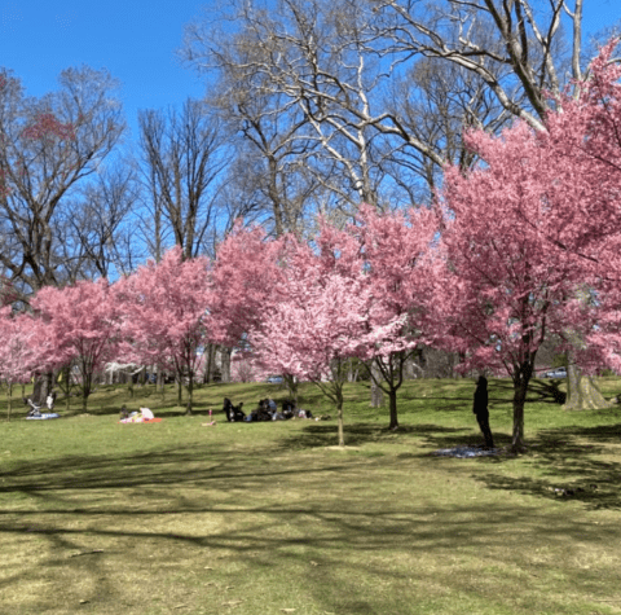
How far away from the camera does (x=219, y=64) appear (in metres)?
27.8

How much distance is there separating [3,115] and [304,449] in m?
28.0

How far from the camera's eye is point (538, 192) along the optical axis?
1270cm

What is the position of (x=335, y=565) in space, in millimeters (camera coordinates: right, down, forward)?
(248, 2462, 6250)

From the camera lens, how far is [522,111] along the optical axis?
22.3 m

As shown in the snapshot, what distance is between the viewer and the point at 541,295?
13701 mm

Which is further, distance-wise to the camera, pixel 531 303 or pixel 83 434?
pixel 83 434

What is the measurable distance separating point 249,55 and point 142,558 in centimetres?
2485

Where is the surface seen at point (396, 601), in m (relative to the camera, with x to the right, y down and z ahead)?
(0.69, 2.35, 5.21)

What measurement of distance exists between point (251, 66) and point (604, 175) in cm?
2180

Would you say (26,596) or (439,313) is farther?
(439,313)

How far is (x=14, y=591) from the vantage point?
5.73m

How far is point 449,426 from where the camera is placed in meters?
20.4

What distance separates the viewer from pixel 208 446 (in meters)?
16.8

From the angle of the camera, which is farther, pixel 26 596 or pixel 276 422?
pixel 276 422

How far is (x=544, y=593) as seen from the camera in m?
5.33

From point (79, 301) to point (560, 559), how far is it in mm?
33453

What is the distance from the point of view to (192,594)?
5524 mm

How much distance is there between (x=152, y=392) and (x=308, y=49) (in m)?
26.6

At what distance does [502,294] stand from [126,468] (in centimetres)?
834

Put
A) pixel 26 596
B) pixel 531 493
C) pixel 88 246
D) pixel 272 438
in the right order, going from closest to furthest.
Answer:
pixel 26 596, pixel 531 493, pixel 272 438, pixel 88 246

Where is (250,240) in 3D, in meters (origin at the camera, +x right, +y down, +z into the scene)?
(-2.81, -3.19, 30.92)

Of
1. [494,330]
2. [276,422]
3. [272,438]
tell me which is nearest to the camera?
[494,330]
